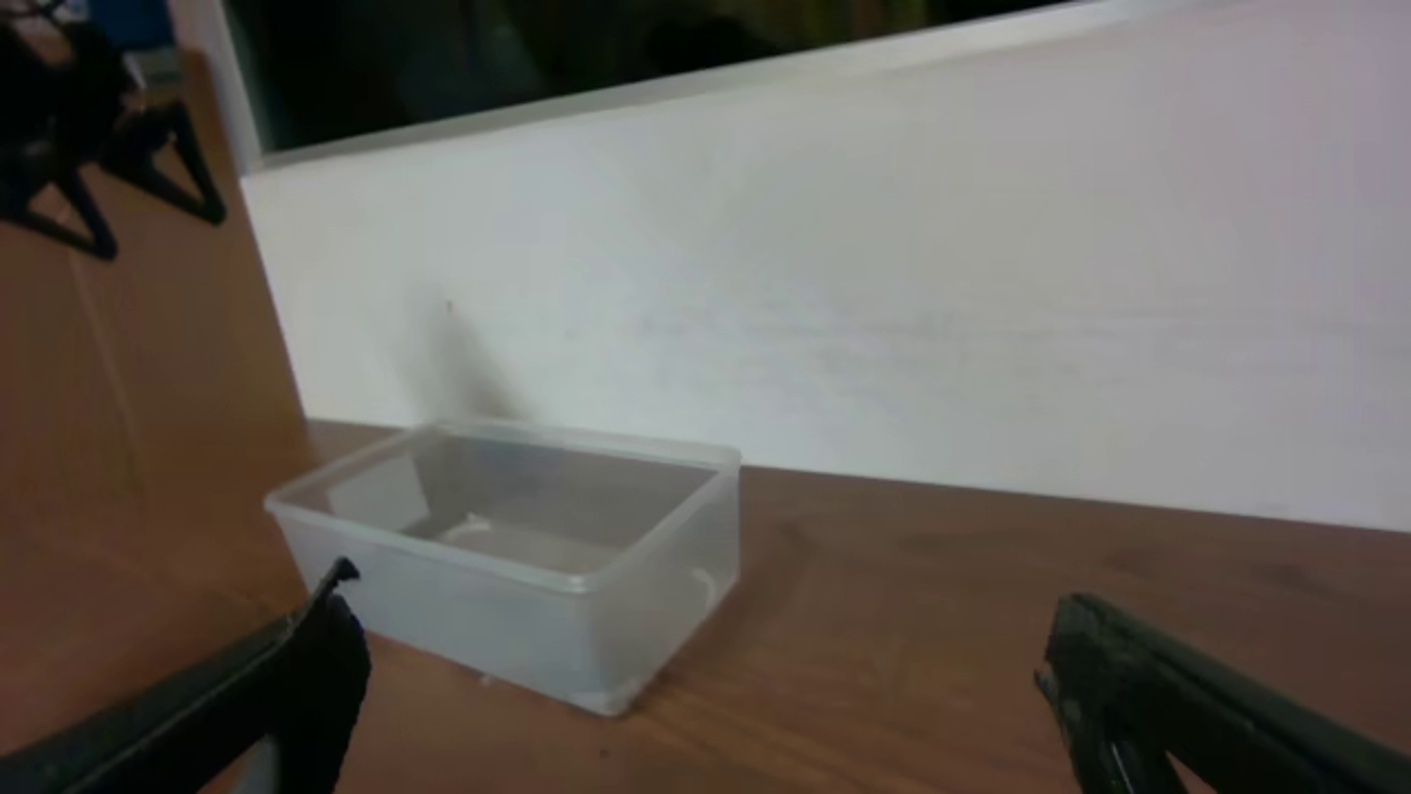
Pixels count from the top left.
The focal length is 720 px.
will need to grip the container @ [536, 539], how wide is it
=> 12.4 inches
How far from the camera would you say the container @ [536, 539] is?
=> 24.4 inches
